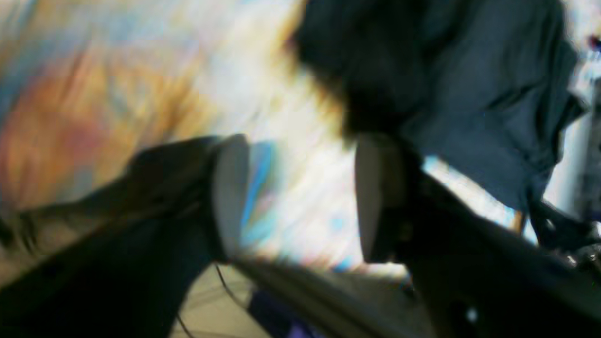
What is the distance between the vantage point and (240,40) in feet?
0.411

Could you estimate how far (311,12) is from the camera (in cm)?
14.6

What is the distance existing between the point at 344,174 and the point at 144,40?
0.370 feet

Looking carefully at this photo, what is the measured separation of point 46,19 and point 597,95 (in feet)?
5.305

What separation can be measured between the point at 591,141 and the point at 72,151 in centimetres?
164.3

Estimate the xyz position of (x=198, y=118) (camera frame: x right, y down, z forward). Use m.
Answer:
(-0.039, -0.019, 0.117)

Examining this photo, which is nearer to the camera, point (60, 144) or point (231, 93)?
point (60, 144)

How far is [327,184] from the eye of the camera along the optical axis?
165 millimetres

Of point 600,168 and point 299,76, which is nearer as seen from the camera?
point 299,76

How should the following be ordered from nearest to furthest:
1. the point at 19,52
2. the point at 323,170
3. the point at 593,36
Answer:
the point at 19,52, the point at 323,170, the point at 593,36

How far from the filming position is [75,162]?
0.096m

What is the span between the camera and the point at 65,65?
9.2 cm

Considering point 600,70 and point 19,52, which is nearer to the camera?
point 19,52

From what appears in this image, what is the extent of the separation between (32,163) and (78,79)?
0.028m

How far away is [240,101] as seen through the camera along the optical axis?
0.419 feet

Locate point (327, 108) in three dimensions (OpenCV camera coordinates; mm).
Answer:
(14, -31, 159)

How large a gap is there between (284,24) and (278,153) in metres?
0.058

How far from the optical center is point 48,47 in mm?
89

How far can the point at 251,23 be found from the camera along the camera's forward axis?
5.02 inches

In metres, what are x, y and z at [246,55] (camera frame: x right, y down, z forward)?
(-0.022, -0.047, 0.127)

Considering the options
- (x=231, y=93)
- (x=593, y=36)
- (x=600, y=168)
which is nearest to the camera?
(x=231, y=93)

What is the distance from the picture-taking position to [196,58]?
0.115m

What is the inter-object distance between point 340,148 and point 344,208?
0.116 ft
